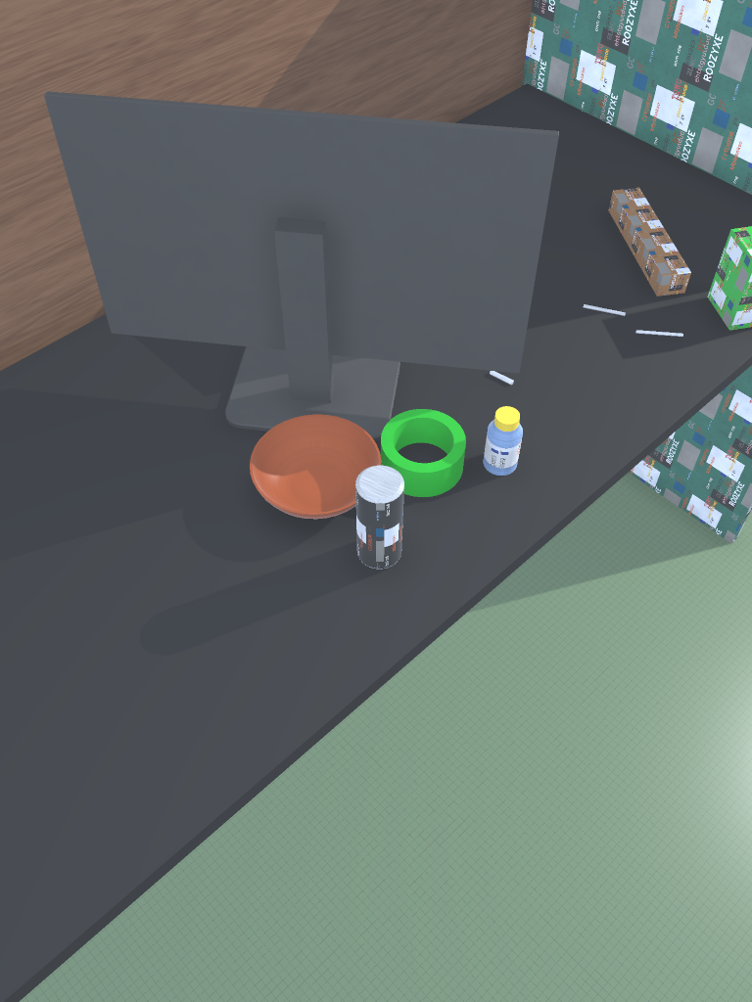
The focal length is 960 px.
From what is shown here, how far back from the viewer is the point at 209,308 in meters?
1.223

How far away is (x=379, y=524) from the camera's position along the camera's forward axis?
3.491 feet

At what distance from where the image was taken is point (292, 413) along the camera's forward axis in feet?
4.193

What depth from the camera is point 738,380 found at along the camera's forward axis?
1839 millimetres

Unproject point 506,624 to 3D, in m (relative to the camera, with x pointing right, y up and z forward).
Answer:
(0.268, -0.254, 1.979)

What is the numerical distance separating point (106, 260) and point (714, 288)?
86.0 centimetres

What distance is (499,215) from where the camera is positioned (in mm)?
1057

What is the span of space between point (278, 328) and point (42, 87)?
39.7 centimetres

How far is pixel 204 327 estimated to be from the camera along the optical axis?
124.9cm

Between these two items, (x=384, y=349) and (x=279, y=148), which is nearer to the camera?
(x=279, y=148)

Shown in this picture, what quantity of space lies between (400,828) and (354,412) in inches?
32.75

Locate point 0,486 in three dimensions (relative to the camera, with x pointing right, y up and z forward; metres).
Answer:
(-0.472, 0.018, 1.213)

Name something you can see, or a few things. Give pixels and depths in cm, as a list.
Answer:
- bowl (312, 465): 123.0 cm

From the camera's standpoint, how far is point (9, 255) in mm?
1261

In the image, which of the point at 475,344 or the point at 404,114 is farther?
the point at 404,114

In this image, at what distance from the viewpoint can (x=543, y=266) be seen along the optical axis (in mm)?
1484

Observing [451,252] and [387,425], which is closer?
[451,252]

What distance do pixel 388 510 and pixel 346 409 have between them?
276 millimetres
